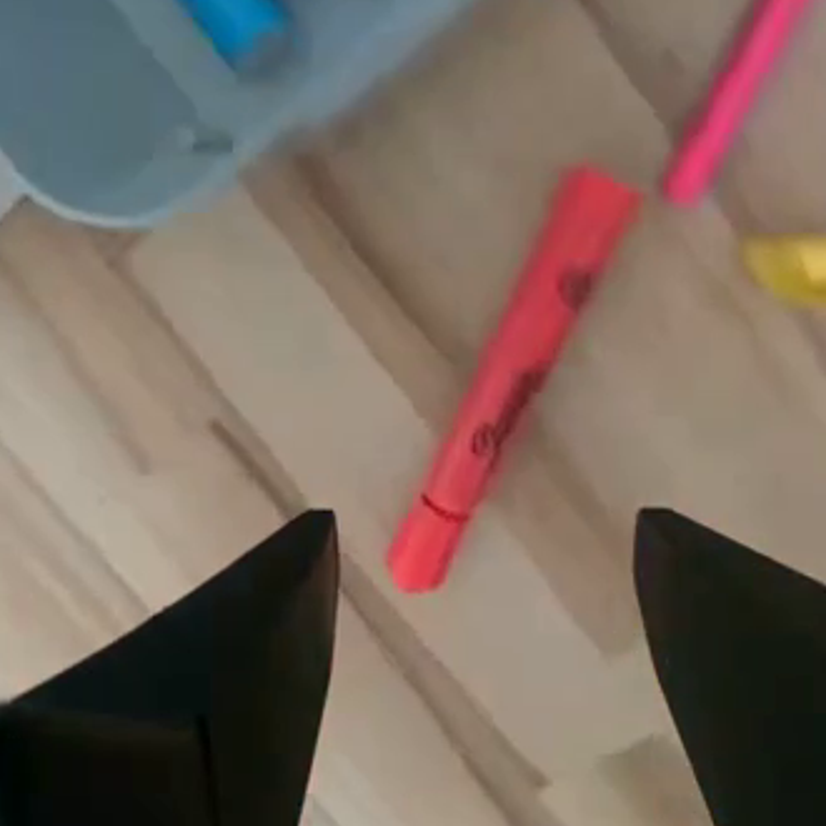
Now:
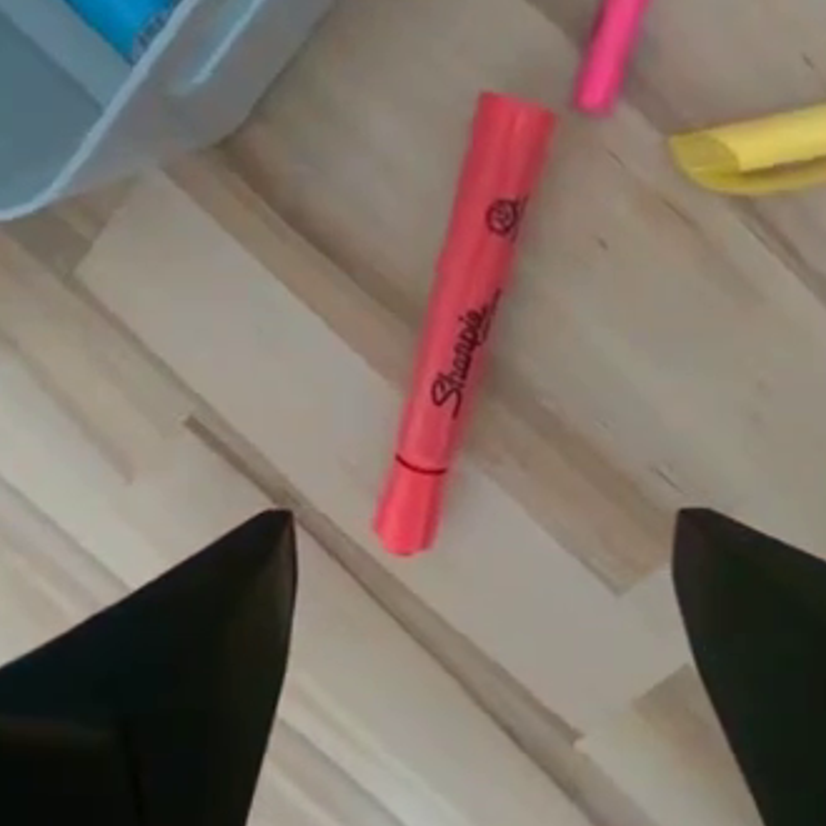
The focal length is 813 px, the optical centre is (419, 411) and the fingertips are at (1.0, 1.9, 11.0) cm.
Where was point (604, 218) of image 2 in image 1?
[665, 300]
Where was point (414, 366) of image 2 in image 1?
[455, 411]
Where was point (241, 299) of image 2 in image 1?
[290, 313]
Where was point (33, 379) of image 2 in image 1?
[56, 350]
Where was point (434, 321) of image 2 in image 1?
[486, 372]
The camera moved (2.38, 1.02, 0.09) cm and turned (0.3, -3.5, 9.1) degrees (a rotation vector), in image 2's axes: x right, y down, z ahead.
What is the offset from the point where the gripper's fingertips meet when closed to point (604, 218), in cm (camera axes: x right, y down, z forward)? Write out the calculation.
Same point in image 1: (665, 300)
Lens distortion: small
Corrected for the turn = (665, 300) rotated by (-0.3, 3.5, -9.1) degrees = (699, 260)
Shift in x = 699 − 604 = 95 px
Pixels from centre = 699 − 419 = 280 px
Depth = (focal length × move right − pixels from centre × move ahead) / shift = (813 × 2.38 − 280 × 0.09) / 95 = (1934.94 − 25.2) / 95 = 1909.74 / 95 = 20.1 cm
Right of the camera = (x − centre x) × depth / focal length = (604 − 419) × 20.1 / 813 = 4.6 cm
Down from the camera = (y − centre y) × depth / focal length = (218 − 411) × 20.1 / 813 = -4.8 cm
From the fingertips = (right, down, depth) − fingertips = (4.6, -4.8, 20.1) − (1.0, 1.9, 11.0) = (3.6, -6.7, 9.1) cm
Between the fingers? no
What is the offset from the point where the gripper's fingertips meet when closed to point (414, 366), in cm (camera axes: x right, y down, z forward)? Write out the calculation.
Same point in image 1: (455, 411)
Lens distortion: small
Corrected for the turn = (455, 411) rotated by (-0.3, 3.5, -9.1) degrees = (505, 406)
Shift in x = 505 − 414 = 91 px
Pixels from centre = 505 − 419 = 86 px
Depth = (focal length × move right − pixels from centre × move ahead) / shift = (813 × 2.38 − 86 × 0.09) / 91 = (1934.94 − 7.74) / 91 = 1927.2 / 91 = 21.2 cm
Right of the camera = (x − centre x) × depth / focal length = (414 − 419) × 21.2 / 813 = -0.1 cm
Down from the camera = (y − centre y) × depth / focal length = (366 − 411) × 21.2 / 813 = -1.2 cm
From the fingertips = (right, down, depth) − fingertips = (-0.1, -1.2, 21.2) − (1.0, 1.9, 11.0) = (-1.1, -3.1, 10.2) cm
Between the fingers? no
